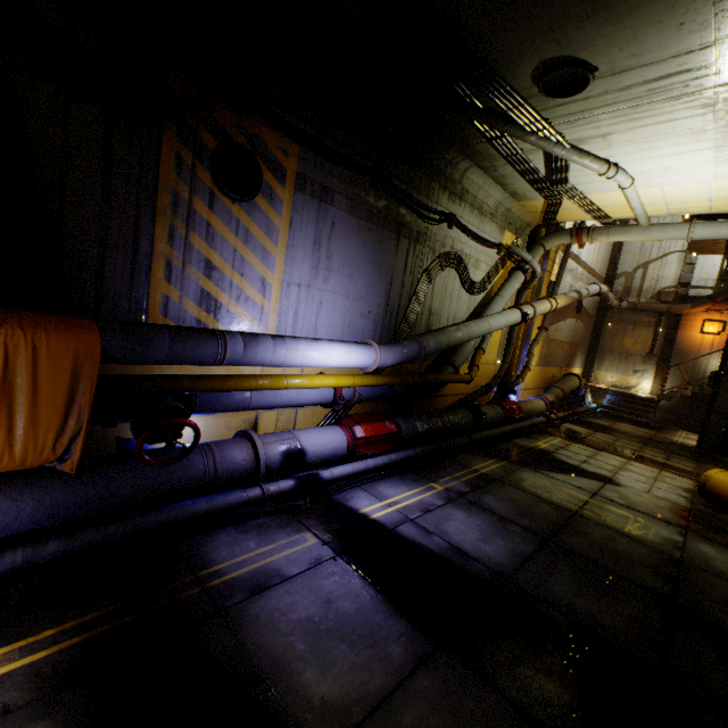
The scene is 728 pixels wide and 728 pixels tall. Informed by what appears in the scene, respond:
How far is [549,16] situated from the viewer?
188 inches

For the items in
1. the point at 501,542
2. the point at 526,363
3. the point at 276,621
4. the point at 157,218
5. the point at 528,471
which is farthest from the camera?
the point at 526,363

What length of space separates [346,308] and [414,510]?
13.7 feet

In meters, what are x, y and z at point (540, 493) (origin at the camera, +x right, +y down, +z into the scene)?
(3.57, 2.61, 7.35)

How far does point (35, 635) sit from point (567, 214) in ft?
47.3

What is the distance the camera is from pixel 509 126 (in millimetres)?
7020

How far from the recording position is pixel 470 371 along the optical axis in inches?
408

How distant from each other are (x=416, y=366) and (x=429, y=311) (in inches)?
61.0

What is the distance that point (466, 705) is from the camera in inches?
115

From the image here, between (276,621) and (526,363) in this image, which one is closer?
(276,621)

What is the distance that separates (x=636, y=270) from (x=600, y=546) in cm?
2083

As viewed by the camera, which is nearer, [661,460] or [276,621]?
[276,621]

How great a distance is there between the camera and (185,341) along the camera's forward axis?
14.5 ft

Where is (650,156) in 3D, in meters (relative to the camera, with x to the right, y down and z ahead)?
(5.99, -4.35, 7.62)

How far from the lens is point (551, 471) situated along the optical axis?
8.72 m

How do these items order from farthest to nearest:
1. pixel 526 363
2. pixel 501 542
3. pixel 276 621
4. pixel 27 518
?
pixel 526 363 → pixel 501 542 → pixel 27 518 → pixel 276 621

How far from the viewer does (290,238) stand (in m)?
6.48

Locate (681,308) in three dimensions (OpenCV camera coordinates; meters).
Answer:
(16.38, -2.84, 18.75)

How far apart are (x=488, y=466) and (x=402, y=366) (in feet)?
10.4

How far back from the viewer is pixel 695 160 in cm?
752

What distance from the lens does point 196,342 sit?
4.50 metres

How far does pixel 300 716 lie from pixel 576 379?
59.7 ft

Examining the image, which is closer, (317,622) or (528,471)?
(317,622)
